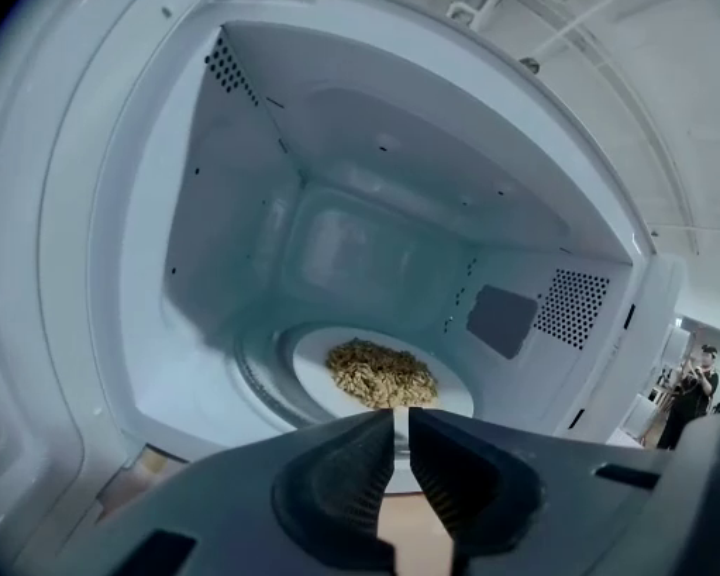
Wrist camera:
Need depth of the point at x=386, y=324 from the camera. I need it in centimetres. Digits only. 34.7
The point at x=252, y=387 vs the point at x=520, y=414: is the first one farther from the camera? No
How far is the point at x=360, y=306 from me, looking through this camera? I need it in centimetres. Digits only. 33.8
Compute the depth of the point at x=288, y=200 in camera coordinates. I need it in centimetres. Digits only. 26.8
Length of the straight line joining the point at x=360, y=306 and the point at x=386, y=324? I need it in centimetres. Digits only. 5.5
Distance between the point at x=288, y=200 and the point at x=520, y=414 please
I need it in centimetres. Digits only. 35.7
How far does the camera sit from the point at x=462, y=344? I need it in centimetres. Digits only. 27.7
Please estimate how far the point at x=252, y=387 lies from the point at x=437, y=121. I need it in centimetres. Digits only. 18.2
